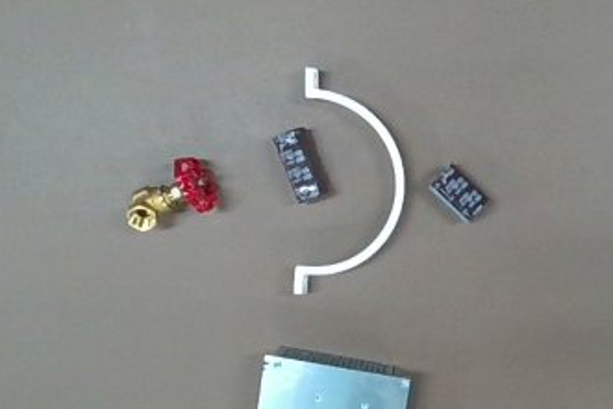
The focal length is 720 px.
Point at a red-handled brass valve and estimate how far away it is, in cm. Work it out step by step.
Location: (193, 187)
Edge pixels: (132, 204), (213, 178)
Apparent size = sqrt((213 - 132)**2 + (204 - 178)**2) = 85 px
Physical size ~ 7.4 cm
Depth = focal length * physical size / apparent size = 720 * 7.4 / 85 = 62.7 cm
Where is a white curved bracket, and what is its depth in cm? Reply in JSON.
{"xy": [313, 91], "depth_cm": 62.1}
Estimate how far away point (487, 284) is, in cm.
65.7
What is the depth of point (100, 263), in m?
0.663
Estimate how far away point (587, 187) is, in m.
0.644
